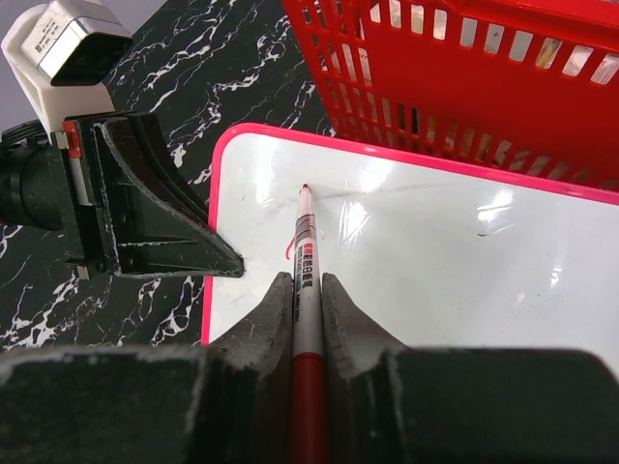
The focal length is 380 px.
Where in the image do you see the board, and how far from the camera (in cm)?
(445, 271), 22.2 cm

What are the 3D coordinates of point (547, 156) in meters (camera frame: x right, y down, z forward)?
(0.179, -0.061, 0.287)

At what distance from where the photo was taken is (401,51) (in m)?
0.269

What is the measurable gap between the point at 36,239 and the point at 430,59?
495 millimetres

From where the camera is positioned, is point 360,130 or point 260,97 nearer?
point 360,130

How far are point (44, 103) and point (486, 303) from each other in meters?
0.272

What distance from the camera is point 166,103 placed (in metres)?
0.528

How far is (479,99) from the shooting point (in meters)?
0.271

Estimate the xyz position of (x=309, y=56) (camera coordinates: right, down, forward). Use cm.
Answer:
(-0.4, -16.1, 33.8)

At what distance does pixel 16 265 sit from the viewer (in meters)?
0.461

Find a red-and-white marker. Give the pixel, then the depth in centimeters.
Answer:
(306, 242), 16.3 centimeters

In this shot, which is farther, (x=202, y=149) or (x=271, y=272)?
(x=202, y=149)

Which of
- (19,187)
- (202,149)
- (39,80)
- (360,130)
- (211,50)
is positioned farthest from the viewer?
(211,50)

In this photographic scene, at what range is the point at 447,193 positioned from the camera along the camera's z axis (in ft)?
0.698

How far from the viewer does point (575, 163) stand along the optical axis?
10.94 inches

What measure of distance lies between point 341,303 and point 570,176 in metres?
0.273

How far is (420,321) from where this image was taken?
23.1 cm

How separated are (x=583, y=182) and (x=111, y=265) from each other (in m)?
0.348

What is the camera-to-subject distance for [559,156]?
11.03 inches
